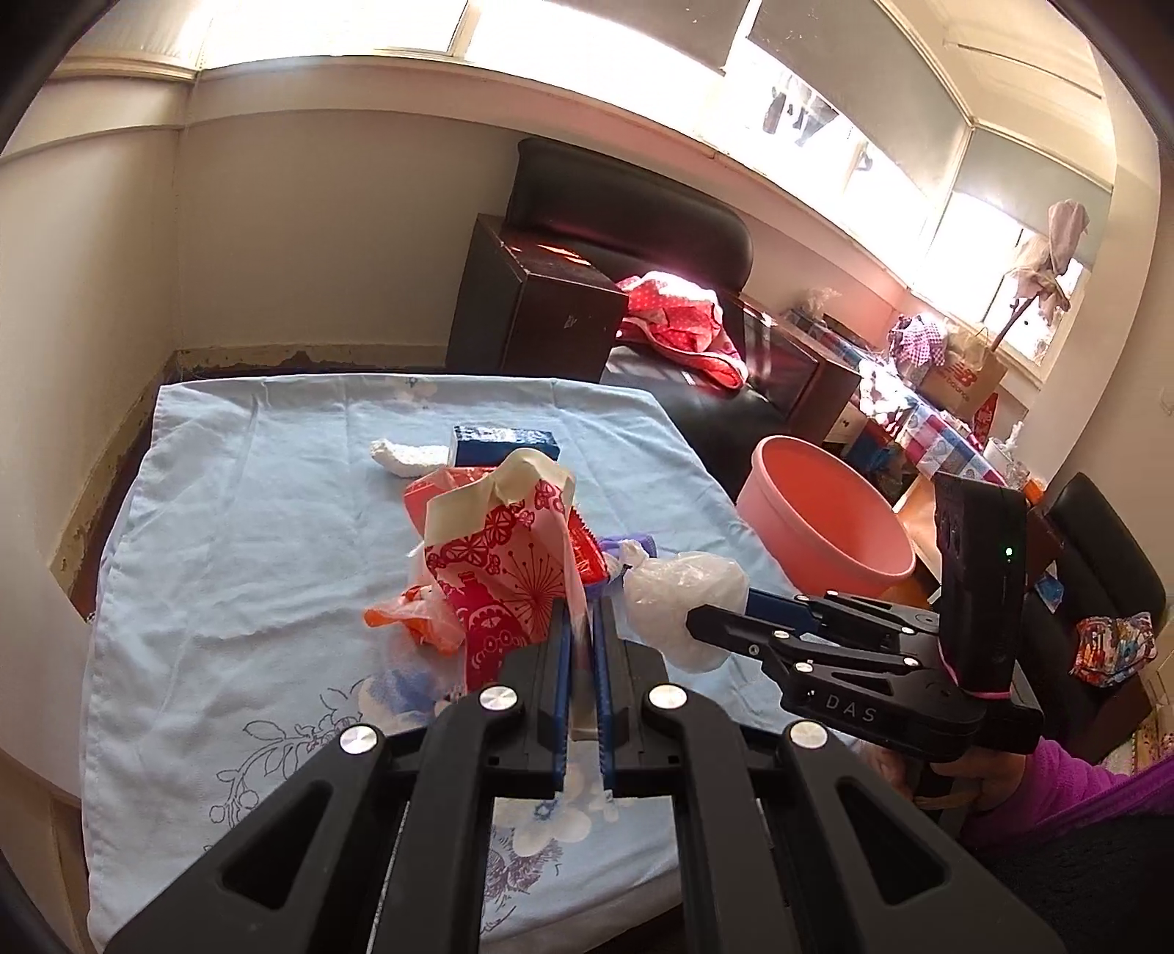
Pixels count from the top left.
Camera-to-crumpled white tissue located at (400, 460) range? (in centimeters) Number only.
31.0

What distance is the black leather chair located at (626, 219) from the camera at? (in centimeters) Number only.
108.3

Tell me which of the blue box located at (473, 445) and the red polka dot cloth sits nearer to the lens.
blue box

